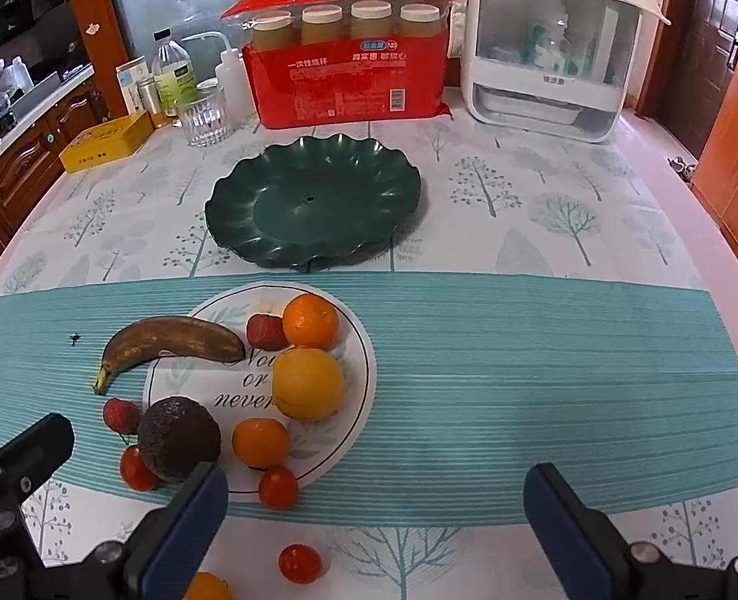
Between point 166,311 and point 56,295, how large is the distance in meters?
0.20

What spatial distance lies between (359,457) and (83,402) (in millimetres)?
270

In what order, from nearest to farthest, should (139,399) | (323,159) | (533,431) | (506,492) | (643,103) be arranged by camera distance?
(506,492)
(533,431)
(139,399)
(323,159)
(643,103)

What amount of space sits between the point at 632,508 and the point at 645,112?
132.66 inches

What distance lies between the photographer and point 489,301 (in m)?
0.36

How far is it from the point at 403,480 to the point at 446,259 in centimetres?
21.8

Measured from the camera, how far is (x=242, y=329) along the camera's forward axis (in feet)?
1.15

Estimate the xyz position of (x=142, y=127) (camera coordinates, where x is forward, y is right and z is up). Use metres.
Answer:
(0.639, -0.426, 0.342)

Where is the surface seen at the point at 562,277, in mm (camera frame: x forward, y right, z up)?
(375, 194, 27)

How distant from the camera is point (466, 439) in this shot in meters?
0.28

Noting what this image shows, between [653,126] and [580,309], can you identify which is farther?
[653,126]

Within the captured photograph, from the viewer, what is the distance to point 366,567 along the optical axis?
8.76 inches

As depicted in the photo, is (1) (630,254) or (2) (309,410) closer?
(2) (309,410)

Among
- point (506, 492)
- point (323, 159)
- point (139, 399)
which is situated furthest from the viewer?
point (323, 159)

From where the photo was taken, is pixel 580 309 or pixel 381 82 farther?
pixel 381 82

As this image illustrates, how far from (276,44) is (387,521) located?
0.57 metres

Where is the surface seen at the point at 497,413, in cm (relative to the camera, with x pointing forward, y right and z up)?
(28.9, 9.9, -8.5)

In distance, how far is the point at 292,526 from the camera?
0.24 meters

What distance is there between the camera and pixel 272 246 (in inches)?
15.94

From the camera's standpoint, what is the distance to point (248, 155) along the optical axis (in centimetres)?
55.3

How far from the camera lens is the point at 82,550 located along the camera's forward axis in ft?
0.72

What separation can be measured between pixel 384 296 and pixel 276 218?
16.3 centimetres

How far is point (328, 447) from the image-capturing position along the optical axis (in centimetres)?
27.9
